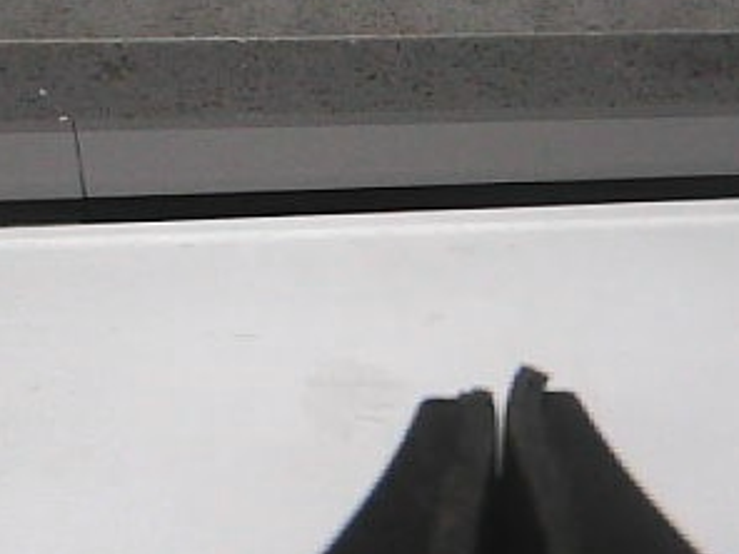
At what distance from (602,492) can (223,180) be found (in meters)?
0.505

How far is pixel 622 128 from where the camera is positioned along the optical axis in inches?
22.95

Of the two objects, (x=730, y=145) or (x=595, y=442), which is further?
(x=730, y=145)

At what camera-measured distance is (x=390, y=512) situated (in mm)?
98

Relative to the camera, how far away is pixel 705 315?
52.9cm

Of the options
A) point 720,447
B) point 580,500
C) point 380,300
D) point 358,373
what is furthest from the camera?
point 380,300

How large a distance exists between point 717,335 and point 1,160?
33.2 cm

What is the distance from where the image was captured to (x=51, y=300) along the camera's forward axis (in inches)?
21.59

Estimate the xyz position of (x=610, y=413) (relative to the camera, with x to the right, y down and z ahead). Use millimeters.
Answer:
(95, 54, 481)

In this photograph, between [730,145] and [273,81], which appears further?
[730,145]

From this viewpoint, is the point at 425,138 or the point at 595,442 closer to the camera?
the point at 595,442

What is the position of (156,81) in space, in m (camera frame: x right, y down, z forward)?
(-0.093, -0.087, 0.548)

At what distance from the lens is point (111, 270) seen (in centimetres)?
56.6

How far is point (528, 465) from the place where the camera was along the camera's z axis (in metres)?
0.105

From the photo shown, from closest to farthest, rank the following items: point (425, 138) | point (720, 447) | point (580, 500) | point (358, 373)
point (580, 500) → point (720, 447) → point (358, 373) → point (425, 138)

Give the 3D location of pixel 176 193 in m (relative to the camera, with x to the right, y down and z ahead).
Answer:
(-0.091, -0.040, 0.594)

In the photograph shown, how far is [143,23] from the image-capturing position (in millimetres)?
552

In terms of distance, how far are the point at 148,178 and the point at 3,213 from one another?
2.75 inches

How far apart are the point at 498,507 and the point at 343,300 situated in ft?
1.415

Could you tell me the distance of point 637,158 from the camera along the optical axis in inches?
23.44

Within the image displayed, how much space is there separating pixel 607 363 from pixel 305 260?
0.149 m

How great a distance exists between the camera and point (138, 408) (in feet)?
1.613

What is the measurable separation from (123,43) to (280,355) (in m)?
0.152
